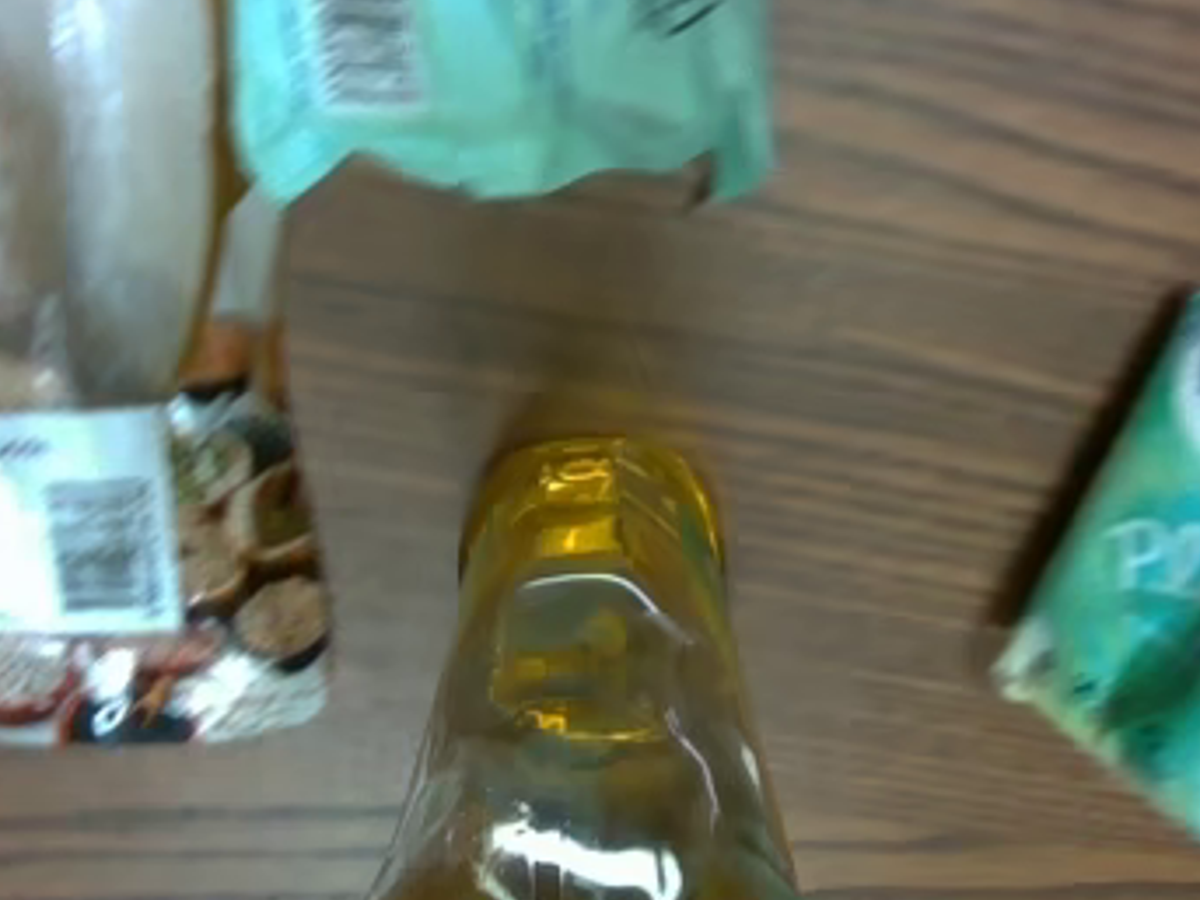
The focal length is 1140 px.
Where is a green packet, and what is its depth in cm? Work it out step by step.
Location: (523, 68)
Endpoints: (236, 71), (767, 71)
Span in pixels = 767 - 236 = 531 px
Physical span ≈ 7.4 cm
Distance from the camera = focal length · physical span / span in pixels = 1140 · 7.4 / 531 = 15.9 cm
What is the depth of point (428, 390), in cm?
19.3
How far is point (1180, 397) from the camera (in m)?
0.178
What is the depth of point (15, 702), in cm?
19.0
